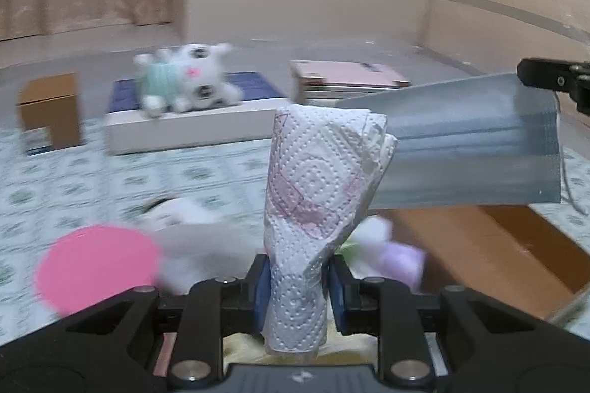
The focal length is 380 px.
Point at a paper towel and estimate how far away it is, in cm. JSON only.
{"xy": [329, 156], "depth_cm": 13.9}
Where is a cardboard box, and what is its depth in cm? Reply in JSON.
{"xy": [47, 109], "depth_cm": 55.4}
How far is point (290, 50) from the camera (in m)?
1.380
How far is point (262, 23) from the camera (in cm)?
148.1
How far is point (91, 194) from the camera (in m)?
0.494
